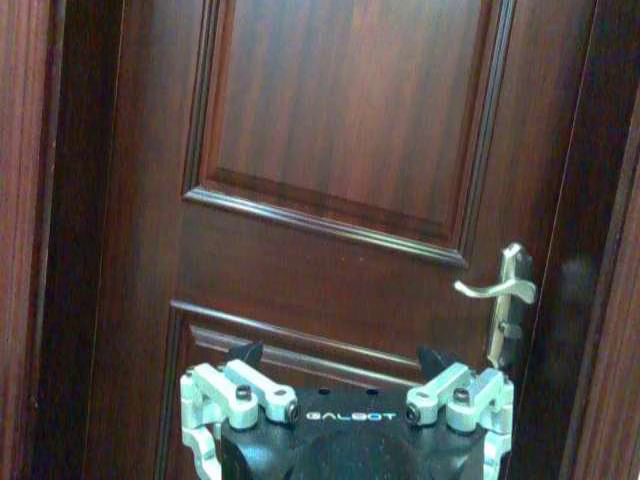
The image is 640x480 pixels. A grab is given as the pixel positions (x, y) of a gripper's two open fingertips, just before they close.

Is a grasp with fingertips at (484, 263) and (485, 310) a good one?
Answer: Yes

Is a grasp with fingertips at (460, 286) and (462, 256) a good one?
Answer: No

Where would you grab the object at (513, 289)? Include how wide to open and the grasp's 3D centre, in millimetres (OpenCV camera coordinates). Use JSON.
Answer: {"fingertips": [[483, 302], [486, 271]], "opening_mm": 34, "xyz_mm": [237, 47, 480]}

